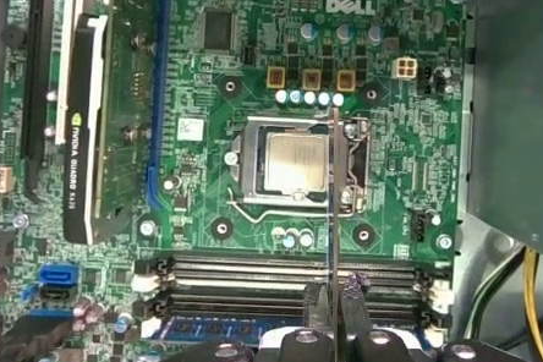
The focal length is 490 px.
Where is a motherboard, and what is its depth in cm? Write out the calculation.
Position in the image: (188, 78)
Edge pixels: (2, 114), (459, 140)
Size in pixels = √((459 - 2)² + (140 - 114)²) = 458 px
Real size ≈ 24.4 cm
Distance from the camera = focal length × real size / size in pixels = 490 × 24.4 / 458 = 26.1 cm
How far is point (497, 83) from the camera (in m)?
0.24
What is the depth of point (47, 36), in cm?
24.9
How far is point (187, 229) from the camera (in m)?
0.26
